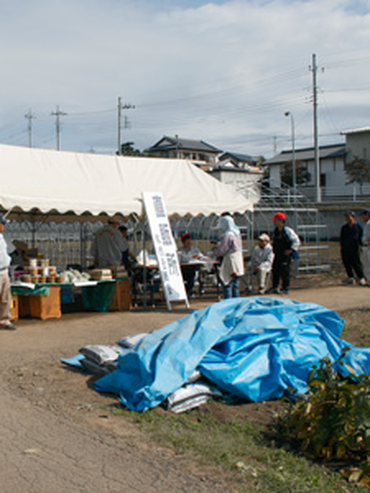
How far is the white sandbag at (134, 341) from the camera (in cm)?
724.6
